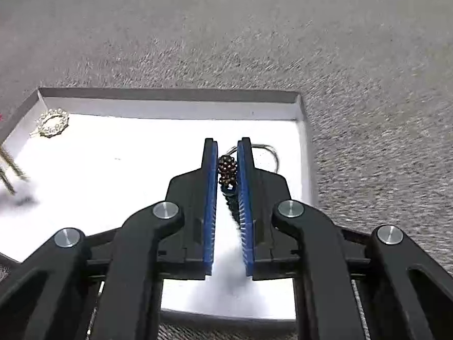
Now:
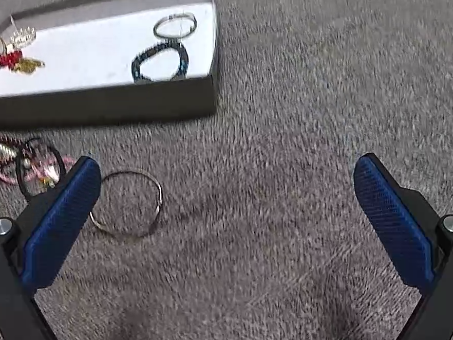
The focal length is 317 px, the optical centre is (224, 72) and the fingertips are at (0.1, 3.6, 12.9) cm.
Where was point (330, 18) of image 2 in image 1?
[439, 173]
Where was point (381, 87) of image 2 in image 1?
out of view
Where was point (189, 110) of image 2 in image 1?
[268, 328]
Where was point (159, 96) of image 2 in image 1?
[236, 325]
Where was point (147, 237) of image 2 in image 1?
out of view
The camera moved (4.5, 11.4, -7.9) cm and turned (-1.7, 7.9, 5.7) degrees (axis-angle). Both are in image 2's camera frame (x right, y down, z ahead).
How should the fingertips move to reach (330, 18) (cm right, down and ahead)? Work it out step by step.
Same point in image 1: (439, 173)
Lens distortion: too large to triangulate
Depth by eye: about 31.9 cm
Right of the camera: about 11.2 cm
Down from the camera: about -5.8 cm
Offset = (right, down, depth) - fingertips = (11.2, -5.8, 31.9) - (0.1, 3.6, 12.9) = (11.1, -9.4, 19.0) cm
Is that point where the fingertips would close? no
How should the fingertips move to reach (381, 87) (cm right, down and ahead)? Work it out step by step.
Same point in image 1: out of view, so can't triangulate
Depth by eye: about 23.1 cm
Right of the camera: about 12.5 cm
Down from the camera: about 1.1 cm
Offset = (right, down, depth) - fingertips = (12.5, 1.1, 23.1) - (0.1, 3.6, 12.9) = (12.4, -2.5, 10.2) cm
Is that point where the fingertips would close? no
